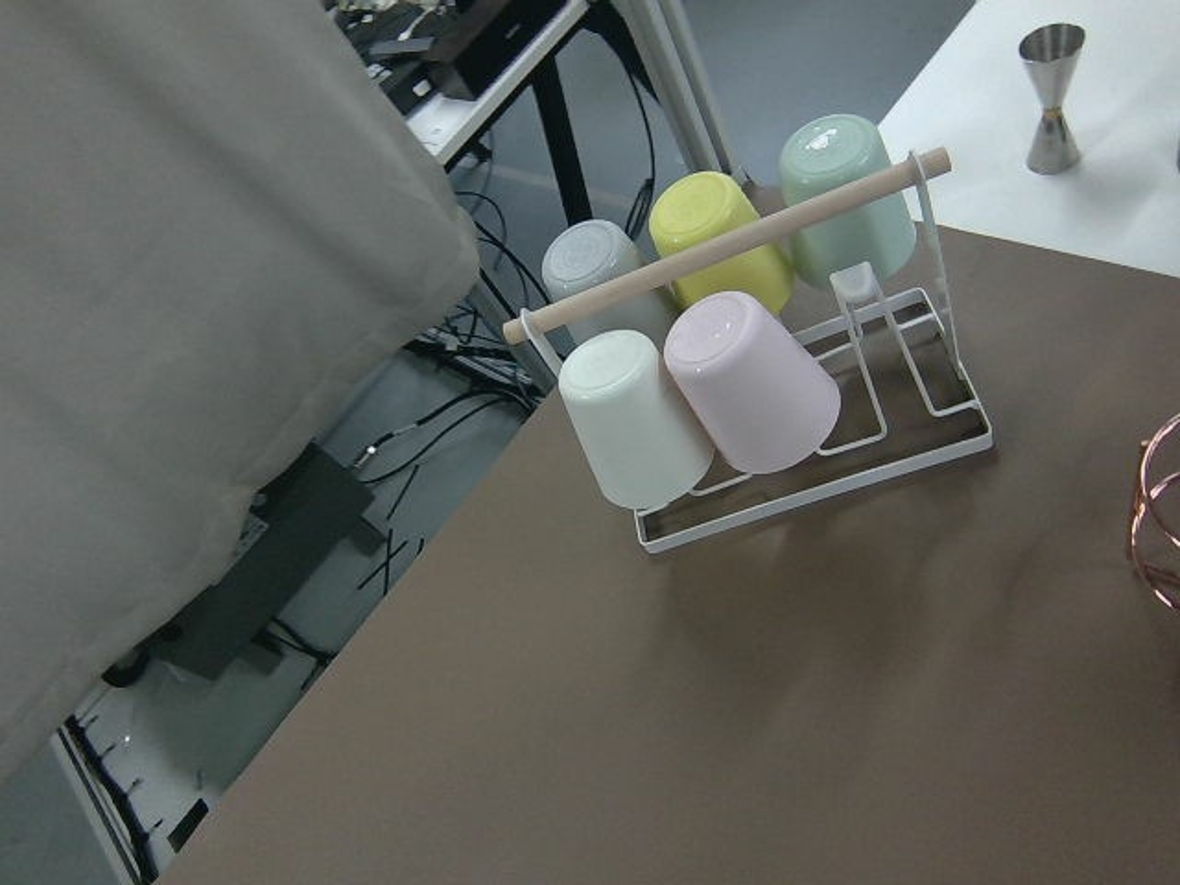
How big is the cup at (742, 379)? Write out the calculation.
Physical size ≈ 10.3 cm
Edge pixels: (681, 315), (812, 453)
Apparent size = √((812 - 681)² + (453 - 315)²) = 190 px
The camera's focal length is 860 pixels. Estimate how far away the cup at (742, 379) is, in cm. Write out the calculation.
Depth = focal length · physical size / apparent size = 860 · 10.3 / 190 = 46.6 cm
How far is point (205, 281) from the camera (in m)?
1.037
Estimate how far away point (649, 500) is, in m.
0.495
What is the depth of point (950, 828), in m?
0.417
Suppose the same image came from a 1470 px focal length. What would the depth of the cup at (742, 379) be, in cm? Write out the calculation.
Depth = focal length · physical size / apparent size = 1470 · 10.3 / 190 = 79.7 cm
